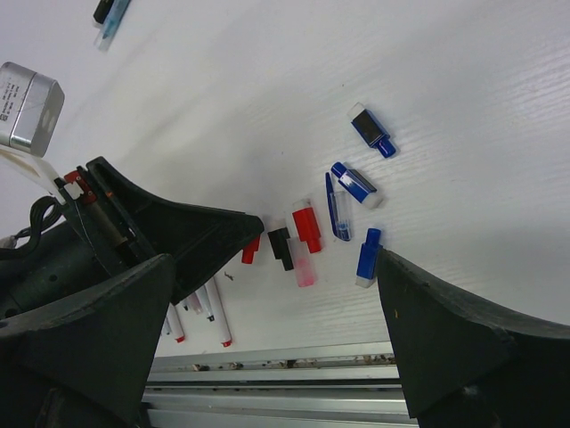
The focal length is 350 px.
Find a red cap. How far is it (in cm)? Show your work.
Location: (305, 220)
Endpoints: (301, 209), (315, 252)
Span in the image = sqrt((315 - 301)^2 + (252 - 209)^2) = 45 px
True span: about 3.3 cm
Distance from the camera = focal length * true span / span in the image = 350 * 3.3 / 45 = 25.7 cm
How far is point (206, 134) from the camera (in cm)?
32.1
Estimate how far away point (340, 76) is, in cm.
24.5
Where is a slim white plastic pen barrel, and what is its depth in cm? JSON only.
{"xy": [223, 325], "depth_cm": 33.1}
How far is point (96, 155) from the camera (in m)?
0.424
